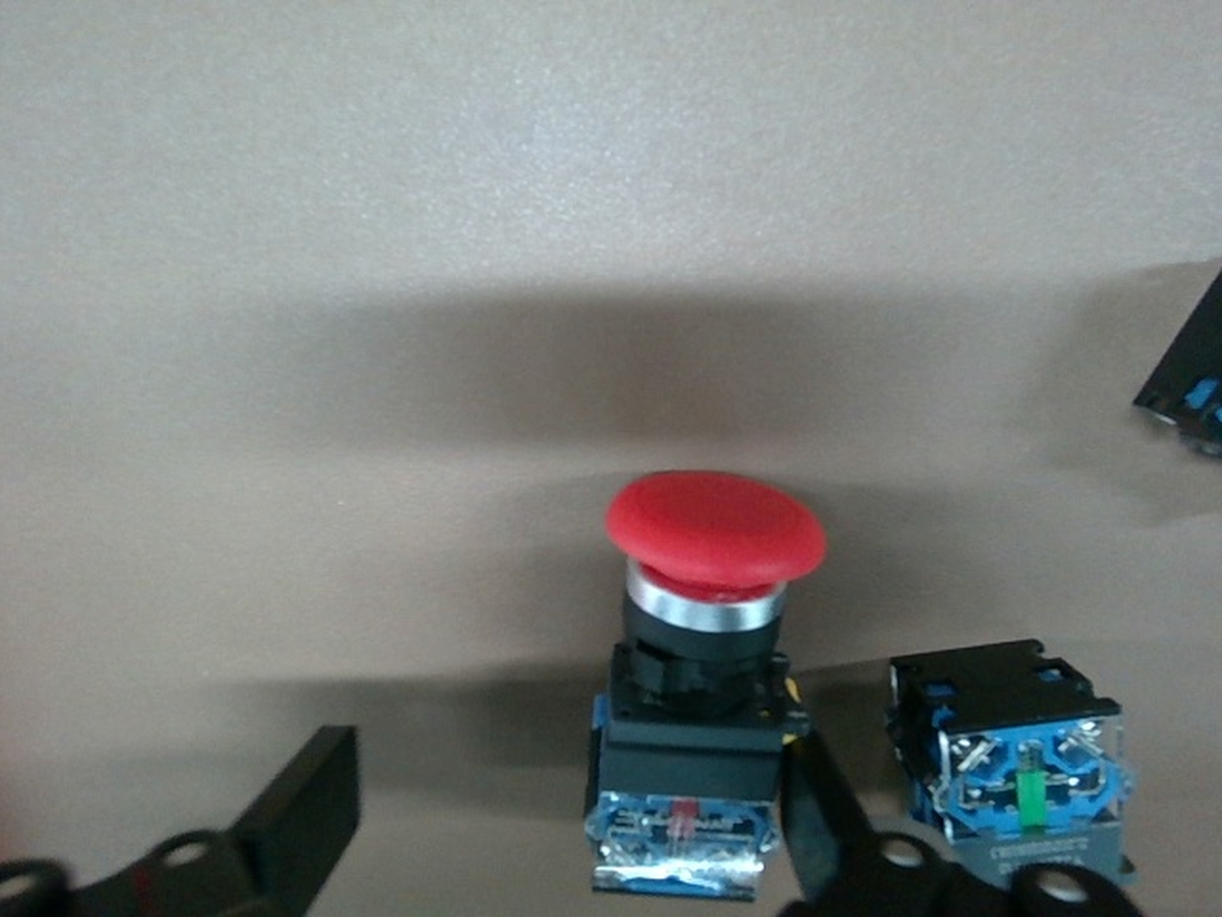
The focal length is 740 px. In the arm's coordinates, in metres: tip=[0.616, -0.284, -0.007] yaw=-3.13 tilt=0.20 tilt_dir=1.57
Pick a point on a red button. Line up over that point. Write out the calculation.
Red button: at (715, 535)
Going straight down, the gripper lands at: (570, 743)
Gap right in the picture: about 0.029 m
Gap up in the picture: about 0.060 m
Picture right, in the arm's axes = (cos(yaw), sin(yaw)) = (cos(-3.13), sin(-3.13)) = (-1.000, -0.012)
Picture up, in the arm's axes = (-sin(yaw), cos(yaw)) = (0.012, -1.000)
Move = gap right * picture right + gap up * picture up = 0.029 * (-1.000, -0.012) + 0.060 * (0.012, -1.000) = (-0.028, -0.060) m
Goal = tip + move = (0.616, -0.284) + (-0.028, -0.060) = (0.588, -0.344) m
Distance to move = sqrt((-0.028)^2 + (-0.060)^2) = 0.066 m
Already lined up (within 0.02 m)? 0.066 >= 0.02, so no
